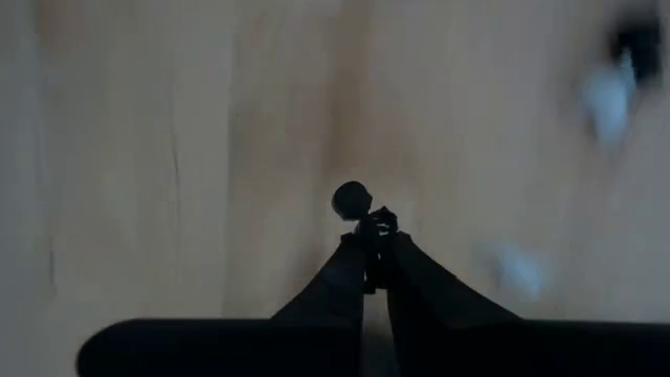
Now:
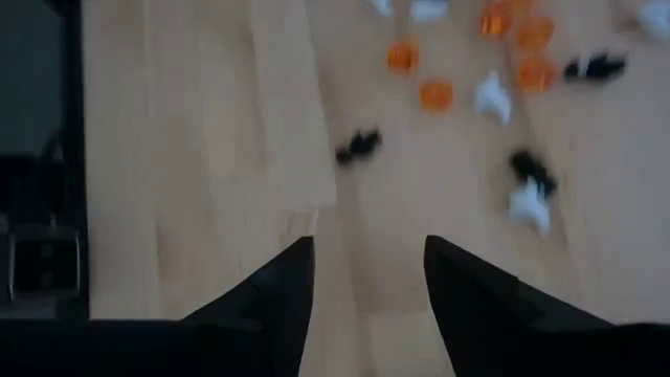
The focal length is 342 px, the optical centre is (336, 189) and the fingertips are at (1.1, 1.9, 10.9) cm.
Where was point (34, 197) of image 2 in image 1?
out of view
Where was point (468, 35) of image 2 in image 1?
out of view
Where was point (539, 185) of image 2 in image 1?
[633, 66]
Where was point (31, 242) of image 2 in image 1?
out of view
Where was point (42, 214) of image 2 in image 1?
out of view
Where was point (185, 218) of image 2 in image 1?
out of view
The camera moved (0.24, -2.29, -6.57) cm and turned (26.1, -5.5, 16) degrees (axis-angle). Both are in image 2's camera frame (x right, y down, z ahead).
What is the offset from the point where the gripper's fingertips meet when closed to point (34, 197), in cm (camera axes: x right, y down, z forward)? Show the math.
In image 1: out of view, so can't triangulate
Depth ≈ 24.5 cm
Right of the camera ≈ -22.0 cm
Down from the camera ≈ 0.5 cm
Offset = (right, down, depth) − fingertips = (-22.0, 0.5, 24.5) − (1.1, 1.9, 10.9) = (-23.1, -1.4, 13.6) cm
If I closed now, would that point be between the fingertips? no
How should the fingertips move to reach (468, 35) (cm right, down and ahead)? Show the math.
In image 1: out of view, so can't triangulate
Depth ≈ 24.7 cm
Right of the camera ≈ 9.6 cm
Down from the camera ≈ -11.3 cm
Offset = (right, down, depth) − fingertips = (9.6, -11.3, 24.7) − (1.1, 1.9, 10.9) = (8.5, -13.2, 13.8) cm
If I closed now, would that point be between the fingertips? no
